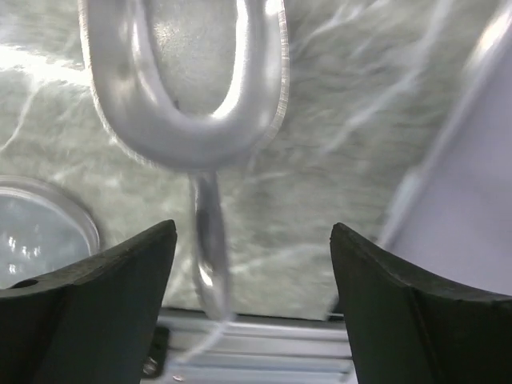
Along the gripper's forward direction, how far do the fingertips have left to the metal scoop at column 138, row 111?
Answer:
The along-axis distance from the fingertips to the metal scoop at column 138, row 111 works out to 6.1 centimeters.
The round silver lid at column 49, row 232, left of the hand or right of it?
Answer:
The lateral correction needed for the round silver lid at column 49, row 232 is to the left.
What side-to-side motion aligns the claw with the metal scoop at column 138, row 111?
Answer:
The side-to-side move that centers the gripper on the metal scoop at column 138, row 111 is 6.3 centimeters to the left.
Depth reading at the round silver lid at column 49, row 232?
Answer:
The camera's distance to the round silver lid at column 49, row 232 comes out to 20.5 centimeters.
